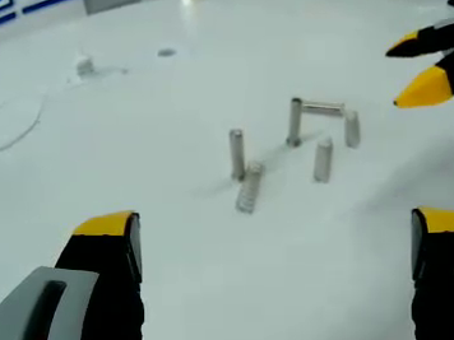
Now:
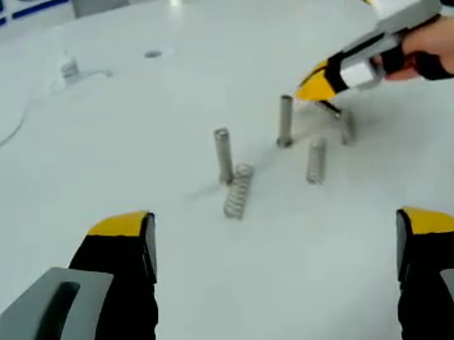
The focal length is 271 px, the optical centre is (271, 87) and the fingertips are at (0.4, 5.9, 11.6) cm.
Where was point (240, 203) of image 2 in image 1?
[251, 199]
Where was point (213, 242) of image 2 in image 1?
[224, 236]
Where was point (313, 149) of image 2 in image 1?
[320, 149]
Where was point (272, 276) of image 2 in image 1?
[279, 269]
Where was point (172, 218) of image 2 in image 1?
[183, 214]
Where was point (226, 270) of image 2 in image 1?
[236, 263]
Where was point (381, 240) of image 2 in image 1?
[390, 238]
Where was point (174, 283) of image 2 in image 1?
[183, 277]
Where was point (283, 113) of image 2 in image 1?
[293, 115]
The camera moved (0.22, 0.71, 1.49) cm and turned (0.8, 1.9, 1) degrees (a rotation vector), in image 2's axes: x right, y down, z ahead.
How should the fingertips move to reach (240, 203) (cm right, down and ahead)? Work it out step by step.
Match in image 1: (251, 199)
Lens distortion: small
Corrected for the turn = (251, 199) rotated by (-0.8, -1.9, -1) degrees = (244, 204)
Disparity in x = 244 − 240 = 4 px, too small to triangulate
Estimated depth ≈ 21.3 cm
Right of the camera ≈ -2.6 cm
Down from the camera ≈ 9.9 cm
From the fingertips = (right, down, depth) − fingertips = (-2.6, 9.9, 21.3) − (0.4, 5.9, 11.6) = (-3.0, 4.0, 9.7) cm
Between the fingers? no
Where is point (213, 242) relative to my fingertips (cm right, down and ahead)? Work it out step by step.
Match in image 1: (224, 236)
Lens distortion: too large to triangulate
Estimated depth ≈ 18.0 cm
Right of the camera ≈ -4.4 cm
Down from the camera ≈ 12.0 cm
From the fingertips = (right, down, depth) − fingertips = (-4.4, 12.0, 18.0) − (0.4, 5.9, 11.6) = (-4.8, 6.1, 6.4) cm
Between the fingers? no
